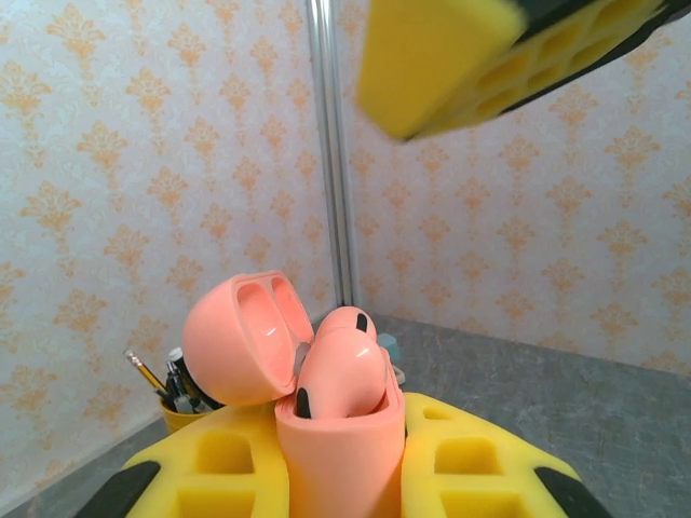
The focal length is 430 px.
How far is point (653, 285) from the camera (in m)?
0.58
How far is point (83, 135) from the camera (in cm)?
48.4
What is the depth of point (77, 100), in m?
0.47
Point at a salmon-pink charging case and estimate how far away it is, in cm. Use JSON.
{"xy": [243, 334], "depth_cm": 6.0}
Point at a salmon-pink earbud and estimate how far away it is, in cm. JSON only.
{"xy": [341, 382], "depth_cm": 6.7}
